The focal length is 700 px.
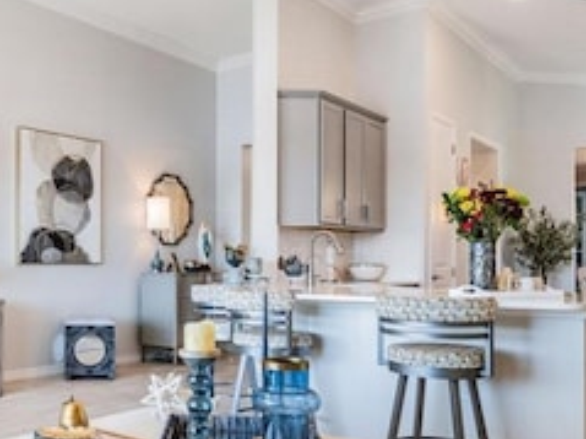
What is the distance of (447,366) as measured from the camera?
309 centimetres

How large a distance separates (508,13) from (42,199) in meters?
4.14

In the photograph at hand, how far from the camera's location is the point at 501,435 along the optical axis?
139 inches

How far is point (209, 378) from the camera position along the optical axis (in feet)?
5.34

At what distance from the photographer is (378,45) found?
6155 mm

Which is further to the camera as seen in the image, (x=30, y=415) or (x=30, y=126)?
(x=30, y=126)

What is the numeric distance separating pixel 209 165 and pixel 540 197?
12.1 ft

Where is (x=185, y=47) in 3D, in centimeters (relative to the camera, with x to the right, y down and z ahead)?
(-112, -171, 709)

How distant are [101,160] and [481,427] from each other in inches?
162

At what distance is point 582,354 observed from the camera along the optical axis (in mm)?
3394

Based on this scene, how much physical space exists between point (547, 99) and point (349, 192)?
4130 millimetres

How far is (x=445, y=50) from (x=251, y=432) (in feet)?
16.4

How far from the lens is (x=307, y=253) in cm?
558

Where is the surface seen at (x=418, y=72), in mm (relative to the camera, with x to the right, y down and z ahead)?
(913, -1146, 6000)

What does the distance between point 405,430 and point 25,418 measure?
88.1 inches

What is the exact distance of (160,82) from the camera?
6893mm

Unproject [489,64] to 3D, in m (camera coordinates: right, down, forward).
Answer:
(1.83, -1.50, 7.68)

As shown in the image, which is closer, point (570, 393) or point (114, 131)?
point (570, 393)

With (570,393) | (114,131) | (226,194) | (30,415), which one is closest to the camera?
(570,393)

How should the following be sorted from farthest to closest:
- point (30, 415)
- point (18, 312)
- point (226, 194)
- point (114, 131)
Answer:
point (226, 194), point (114, 131), point (18, 312), point (30, 415)

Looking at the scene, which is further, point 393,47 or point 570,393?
point 393,47

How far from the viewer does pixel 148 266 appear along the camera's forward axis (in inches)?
264

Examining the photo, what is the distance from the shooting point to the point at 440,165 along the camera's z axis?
6.33 m
